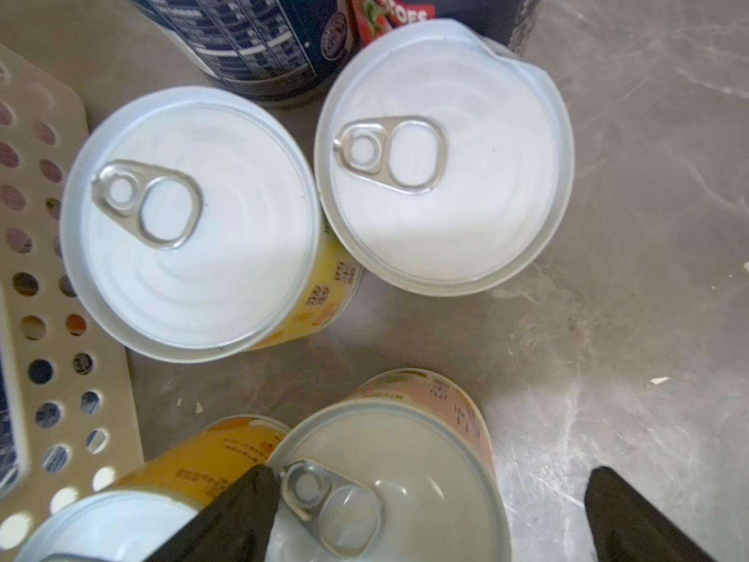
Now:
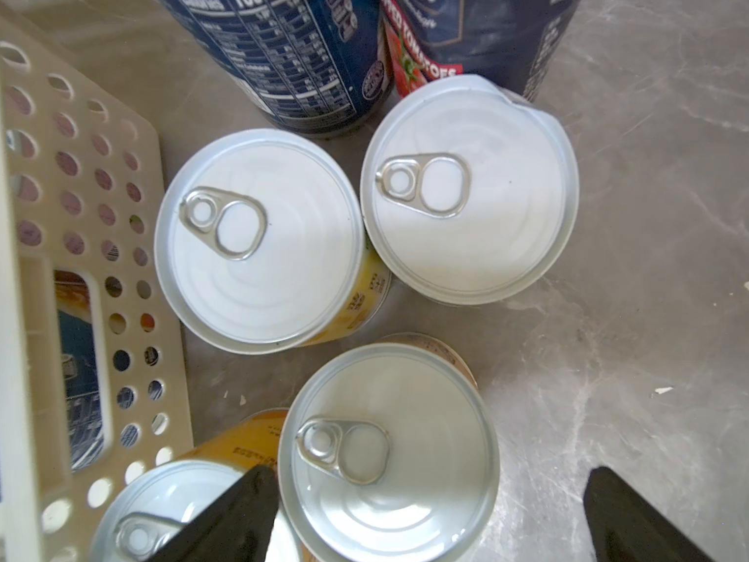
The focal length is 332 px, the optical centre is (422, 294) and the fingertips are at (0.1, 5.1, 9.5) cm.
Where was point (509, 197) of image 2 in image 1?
[493, 169]
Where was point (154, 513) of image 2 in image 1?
[79, 554]
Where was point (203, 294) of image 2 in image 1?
[127, 291]
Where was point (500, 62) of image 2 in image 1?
[480, 3]
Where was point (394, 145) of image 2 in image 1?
[356, 106]
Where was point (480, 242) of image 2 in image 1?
[460, 223]
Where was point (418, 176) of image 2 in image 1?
[385, 144]
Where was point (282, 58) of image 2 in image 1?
[215, 0]
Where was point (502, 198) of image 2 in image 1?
[485, 171]
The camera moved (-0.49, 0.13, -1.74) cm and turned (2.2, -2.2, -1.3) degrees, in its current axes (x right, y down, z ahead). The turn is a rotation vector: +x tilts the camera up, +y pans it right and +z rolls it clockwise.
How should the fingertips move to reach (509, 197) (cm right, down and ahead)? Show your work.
In image 1: (493, 169)
Lens distortion: small, but non-square pixels can throw off triangulation
Depth: about 11.7 cm
Right of the camera: about 3.0 cm
Down from the camera: about -3.2 cm
Offset = (right, down, depth) - fingertips = (3.0, -3.2, 11.7) - (0.1, 5.1, 9.5) = (2.9, -8.3, 2.2) cm
Is that point where the fingertips would close? no
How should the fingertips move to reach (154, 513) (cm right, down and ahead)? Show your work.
In image 1: (79, 554)
Lens distortion: small
Corrected for the turn = (79, 554) rotated by (-2.2, 2.2, 1.3) degrees = (89, 557)
Parallax in x = 89 - 154 = -65 px
Pixels from centre = 89 - 422 = -333 px
Depth = (focal length * move right - pixels from centre * move ahead) / parallax = (332 * (-0.49) - (-333) * (-1.74)) / (-65) = (-162.68 - 579.42) / (-65) = -742.1 / (-65) = 11.4 cm
Right of the camera: about -9.3 cm
Down from the camera: about 7.0 cm
Offset = (right, down, depth) - fingertips = (-9.3, 7.0, 11.4) - (0.1, 5.1, 9.5) = (-9.4, 1.9, 1.9) cm
Is that point where the fingertips would close? no
